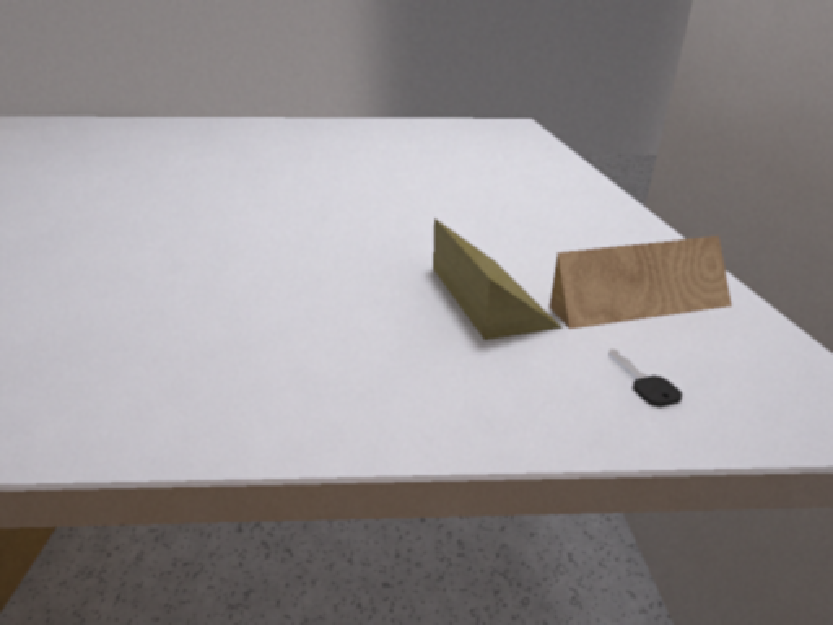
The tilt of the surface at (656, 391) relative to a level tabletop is 1°.
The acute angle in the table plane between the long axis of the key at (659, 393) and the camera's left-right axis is 72°.
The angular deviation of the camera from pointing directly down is 60°.
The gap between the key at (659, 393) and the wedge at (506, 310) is 3.9 cm.
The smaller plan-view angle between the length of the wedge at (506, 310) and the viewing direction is 16°.
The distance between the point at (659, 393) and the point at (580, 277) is 10.6 cm.
